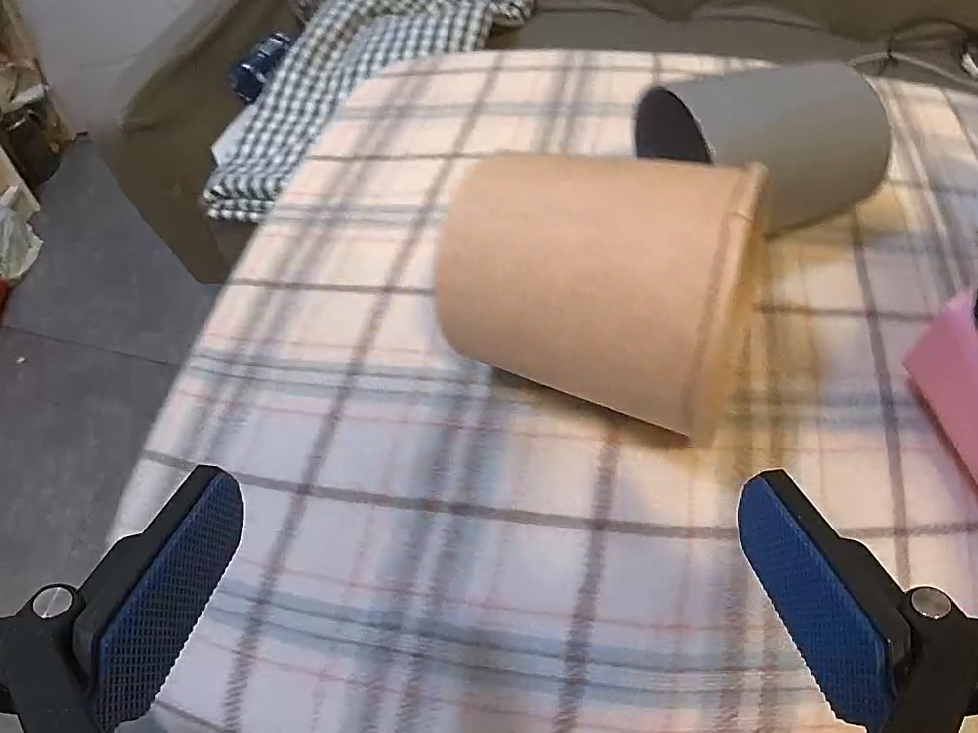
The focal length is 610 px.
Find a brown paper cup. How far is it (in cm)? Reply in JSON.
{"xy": [601, 282], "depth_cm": 15.4}
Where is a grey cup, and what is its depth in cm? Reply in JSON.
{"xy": [815, 125], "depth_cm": 20.5}
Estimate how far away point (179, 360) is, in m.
0.925
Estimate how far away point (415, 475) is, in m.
0.198
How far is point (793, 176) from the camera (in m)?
0.209
